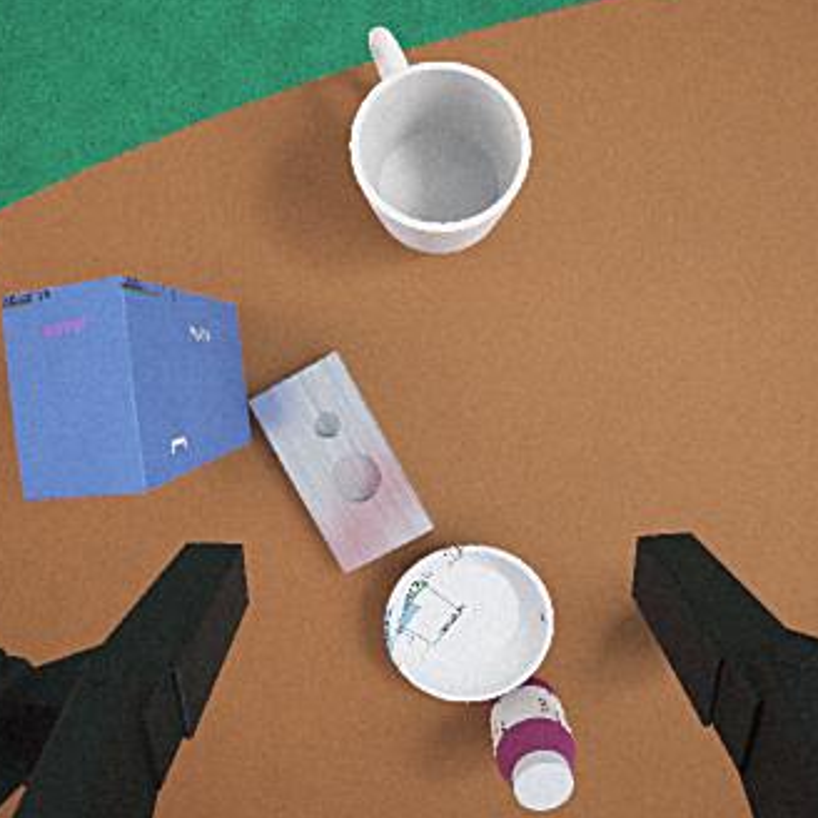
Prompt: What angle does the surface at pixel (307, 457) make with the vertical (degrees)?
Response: 90°

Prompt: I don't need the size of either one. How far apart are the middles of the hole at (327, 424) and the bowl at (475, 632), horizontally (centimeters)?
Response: 14 cm

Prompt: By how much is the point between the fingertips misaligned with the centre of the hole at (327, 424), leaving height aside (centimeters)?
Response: 6 cm

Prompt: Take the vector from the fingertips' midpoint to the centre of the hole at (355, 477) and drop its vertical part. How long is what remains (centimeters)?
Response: 6 cm

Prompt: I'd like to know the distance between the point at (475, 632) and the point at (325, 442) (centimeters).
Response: 14 cm

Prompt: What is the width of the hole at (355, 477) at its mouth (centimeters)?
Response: 3 cm

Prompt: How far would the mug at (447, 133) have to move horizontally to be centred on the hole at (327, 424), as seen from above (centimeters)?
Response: 15 cm

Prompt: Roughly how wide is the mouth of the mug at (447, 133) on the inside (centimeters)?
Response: 8 cm

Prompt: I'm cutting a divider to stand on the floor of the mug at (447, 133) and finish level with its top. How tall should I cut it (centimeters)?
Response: 9 cm

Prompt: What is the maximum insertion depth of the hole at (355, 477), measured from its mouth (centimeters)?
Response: 1 cm

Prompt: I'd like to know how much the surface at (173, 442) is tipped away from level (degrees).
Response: 90°

